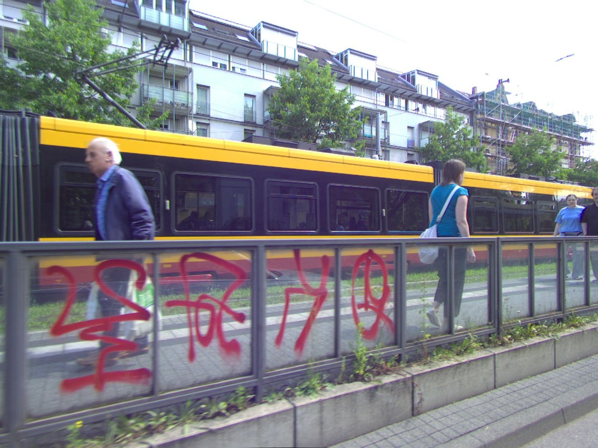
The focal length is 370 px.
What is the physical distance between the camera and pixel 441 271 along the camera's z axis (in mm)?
3661

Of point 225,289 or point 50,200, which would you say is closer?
point 50,200

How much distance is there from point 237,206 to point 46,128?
514 centimetres

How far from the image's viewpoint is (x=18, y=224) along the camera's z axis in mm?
6191

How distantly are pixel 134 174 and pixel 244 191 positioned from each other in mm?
7444

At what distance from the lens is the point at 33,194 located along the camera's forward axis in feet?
21.2

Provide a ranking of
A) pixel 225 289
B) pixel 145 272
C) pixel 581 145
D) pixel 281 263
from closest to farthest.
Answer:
pixel 145 272
pixel 225 289
pixel 281 263
pixel 581 145

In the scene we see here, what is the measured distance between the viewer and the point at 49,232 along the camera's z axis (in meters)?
6.55

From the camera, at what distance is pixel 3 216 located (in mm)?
6115

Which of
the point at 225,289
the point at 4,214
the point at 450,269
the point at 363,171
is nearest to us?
the point at 450,269

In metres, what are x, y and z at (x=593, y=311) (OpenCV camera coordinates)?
(3.57, 1.03, 4.54)

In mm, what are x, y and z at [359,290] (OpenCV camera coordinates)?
(1293, 1369, 7868)

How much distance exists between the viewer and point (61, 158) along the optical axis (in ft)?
21.2

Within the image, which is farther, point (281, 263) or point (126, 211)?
point (281, 263)

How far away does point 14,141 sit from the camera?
6.26m

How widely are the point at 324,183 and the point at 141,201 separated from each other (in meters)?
7.17

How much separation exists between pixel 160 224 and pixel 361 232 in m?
7.83

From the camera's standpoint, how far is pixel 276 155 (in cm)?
888

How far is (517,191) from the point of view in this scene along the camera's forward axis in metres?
14.4

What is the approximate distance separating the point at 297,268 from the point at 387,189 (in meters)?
8.86

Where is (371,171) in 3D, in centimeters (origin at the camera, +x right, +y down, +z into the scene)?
(203, -142, 1041)

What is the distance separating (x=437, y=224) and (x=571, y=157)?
201ft

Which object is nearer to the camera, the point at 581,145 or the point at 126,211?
the point at 126,211
